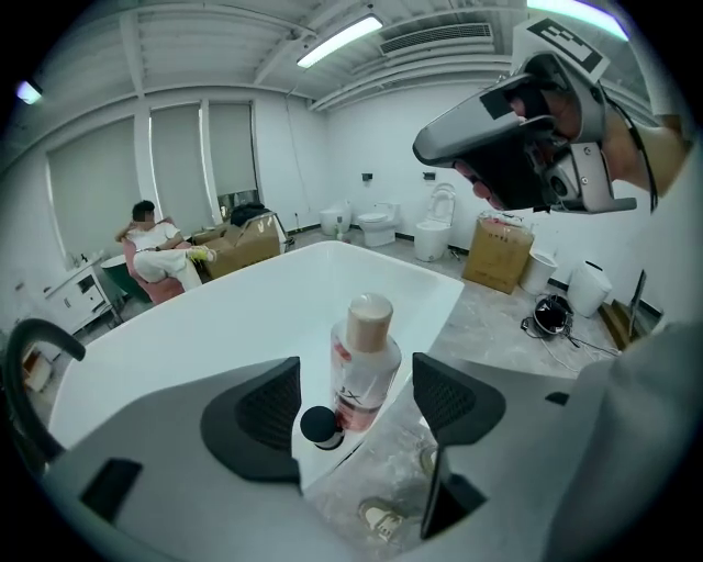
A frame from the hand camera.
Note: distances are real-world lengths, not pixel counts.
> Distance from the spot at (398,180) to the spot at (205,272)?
About 284 cm.
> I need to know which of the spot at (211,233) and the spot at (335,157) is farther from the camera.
The spot at (335,157).
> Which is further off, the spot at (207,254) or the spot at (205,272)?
The spot at (205,272).
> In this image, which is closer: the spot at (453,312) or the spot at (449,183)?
The spot at (453,312).
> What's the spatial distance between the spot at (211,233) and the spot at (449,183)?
About 305 cm.
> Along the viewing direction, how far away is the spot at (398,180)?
About 238 cm.
